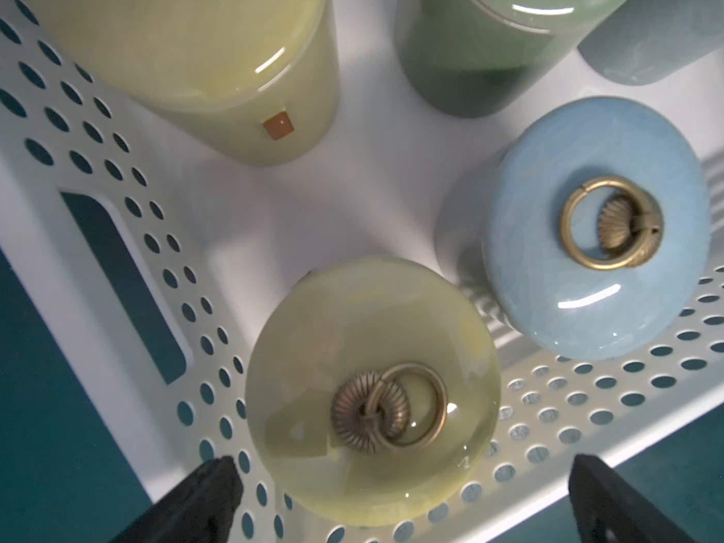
Which way should you move, and how far in each direction, so you point directly at the pale blue tea canister, in inches? Roughly is fine. Leave out the unit. Positive means right and down.
2, -2
Find the offset of the white basket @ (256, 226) from the fingertip point, expressed in the gripper frame. (in inches) Roughly is fine. Leave out the unit. Count right and down and forward as positive.
-3, -1, 4
Moving forward 0.53 inches along where it's aimed, does the hand stay short of the pale blue tea canister? (yes/no)
yes
